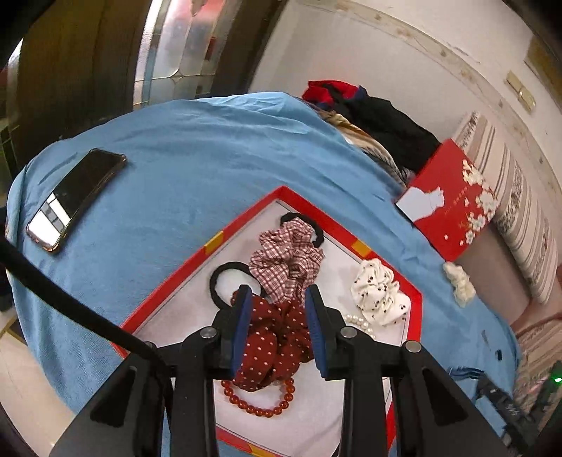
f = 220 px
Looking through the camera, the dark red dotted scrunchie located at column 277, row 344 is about 145 mm away.
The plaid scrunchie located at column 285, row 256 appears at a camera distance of 193 mm.
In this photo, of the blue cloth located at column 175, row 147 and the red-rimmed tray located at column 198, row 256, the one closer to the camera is the red-rimmed tray.
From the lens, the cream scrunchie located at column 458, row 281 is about 354 mm away.
